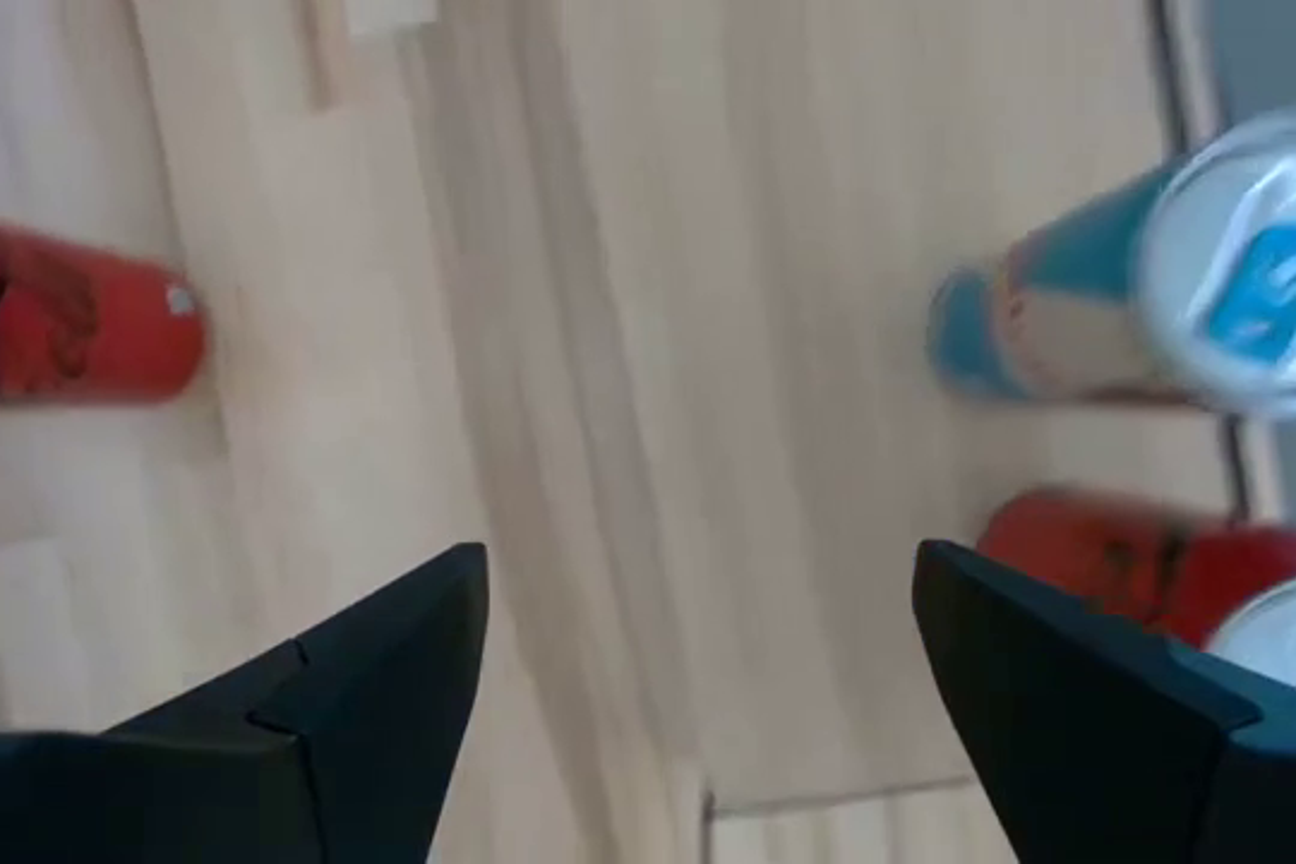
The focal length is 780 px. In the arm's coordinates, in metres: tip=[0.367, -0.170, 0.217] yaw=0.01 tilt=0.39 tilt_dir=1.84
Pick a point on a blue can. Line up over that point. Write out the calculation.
Blue can: pixel (1174, 274)
Going straight down, the gripper lands at: (716, 494)
Offset right in the image ≈ 0.082 m
Offset up in the image ≈ 0.048 m
Image right, in the arm's axes = (cos(yaw), sin(yaw)) = (cos(0.01), sin(0.01)) = (1.000, 0.010)
Image up, in the arm's axes = (-sin(yaw), cos(yaw)) = (-0.010, 1.000)
Move = offset right × image right + offset up × image up = 0.082 × (1.000, 0.010) + 0.048 × (-0.010, 1.000) = (0.082, 0.049) m
Target = tip + move = (0.367, -0.170) + (0.082, 0.049) = (0.449, -0.121) m
Distance to move = √(0.082² + 0.049²) = 0.096 m
Lined up before moving (within 0.02 m)? 0.096 ≥ 0.02, so no
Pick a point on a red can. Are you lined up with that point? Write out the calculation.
Red can: pixel (1186, 589)
Going straight down, the gripper lands at: (716, 494)
Offset right in the image ≈ 0.100 m
Offset up in the image ≈ -0.012 m
Image right, in the arm's axes = (cos(yaw), sin(yaw)) = (cos(0.01), sin(0.01)) = (1.000, 0.010)
Image up, in the arm's axes = (-sin(yaw), cos(yaw)) = (-0.010, 1.000)
Move = offset right × image right + offset up × image up = 0.100 × (1.000, 0.010) + (-0.012) × (-0.010, 1.000) = (0.100, -0.011) m
Target = tip + move = (0.367, -0.170) + (0.100, -0.011) = (0.467, -0.181) m
Distance to move = √(0.100² + (-0.011)²) = 0.101 m
Lined up (within 0.02 m)? 0.101 ≥ 0.02, so no
